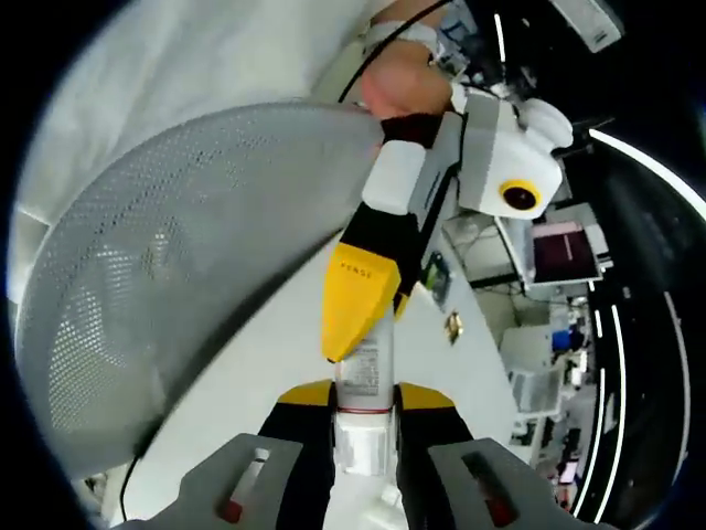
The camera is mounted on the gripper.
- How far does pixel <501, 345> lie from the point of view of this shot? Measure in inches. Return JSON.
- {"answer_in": 95.8}
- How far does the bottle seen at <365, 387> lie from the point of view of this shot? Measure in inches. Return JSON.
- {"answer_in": 4.0}
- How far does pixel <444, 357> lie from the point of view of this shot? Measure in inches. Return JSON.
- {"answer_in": 17.4}
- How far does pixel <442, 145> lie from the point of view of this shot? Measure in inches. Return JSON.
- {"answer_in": 3.7}
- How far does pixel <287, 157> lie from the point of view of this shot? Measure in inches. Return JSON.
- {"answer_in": 5.8}
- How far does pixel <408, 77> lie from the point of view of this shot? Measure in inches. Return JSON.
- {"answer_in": 3.9}
